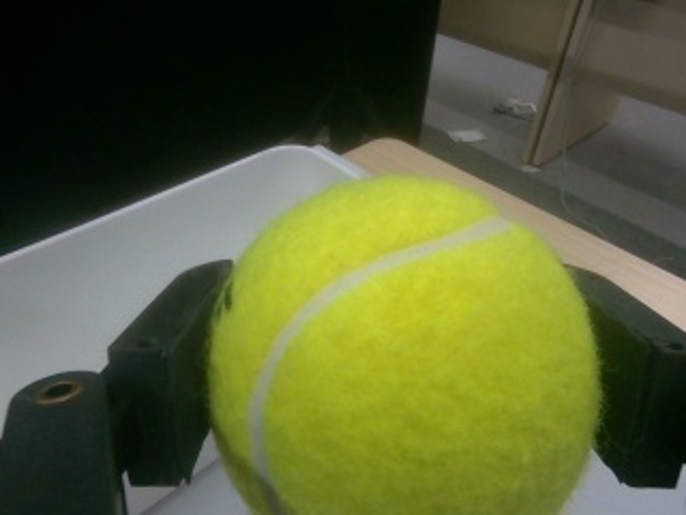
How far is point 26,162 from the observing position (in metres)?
1.01

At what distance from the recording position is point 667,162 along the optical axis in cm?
168.8

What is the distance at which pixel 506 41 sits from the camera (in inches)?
61.15

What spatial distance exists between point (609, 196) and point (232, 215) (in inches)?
62.79

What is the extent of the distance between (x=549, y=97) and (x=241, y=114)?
0.99 m

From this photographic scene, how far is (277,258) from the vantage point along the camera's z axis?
0.214 ft

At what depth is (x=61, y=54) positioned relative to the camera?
93.8 cm

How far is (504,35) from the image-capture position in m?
1.55

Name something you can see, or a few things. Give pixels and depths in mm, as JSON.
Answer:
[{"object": "bin", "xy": [93, 280], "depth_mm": 227}, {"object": "ball", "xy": [406, 355], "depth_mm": 54}]

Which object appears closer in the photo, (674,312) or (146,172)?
(674,312)

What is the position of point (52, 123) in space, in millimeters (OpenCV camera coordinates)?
(-624, -288, 997)

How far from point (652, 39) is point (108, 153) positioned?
147.9 cm

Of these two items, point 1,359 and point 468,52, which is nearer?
point 1,359

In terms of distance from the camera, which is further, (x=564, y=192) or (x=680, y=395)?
(x=564, y=192)

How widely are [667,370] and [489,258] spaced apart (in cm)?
3.2

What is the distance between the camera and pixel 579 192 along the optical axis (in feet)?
5.09

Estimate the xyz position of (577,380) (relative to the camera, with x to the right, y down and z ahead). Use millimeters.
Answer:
(31, 16, 61)

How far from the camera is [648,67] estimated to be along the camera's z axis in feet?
4.33
